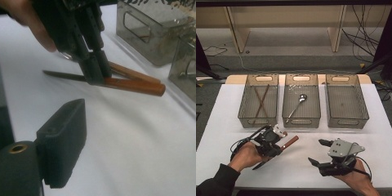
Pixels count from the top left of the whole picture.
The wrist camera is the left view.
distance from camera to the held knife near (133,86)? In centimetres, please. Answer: Looks like 23.2 cm.
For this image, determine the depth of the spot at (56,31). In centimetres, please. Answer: Looks like 18.4 cm.
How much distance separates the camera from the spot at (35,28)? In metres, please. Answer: Looks like 0.202 m.
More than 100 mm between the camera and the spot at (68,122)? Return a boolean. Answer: False
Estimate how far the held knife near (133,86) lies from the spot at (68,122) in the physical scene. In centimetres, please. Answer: Somewhere around 16.9 cm.
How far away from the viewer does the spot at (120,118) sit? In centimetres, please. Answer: Approximately 23.8 cm.
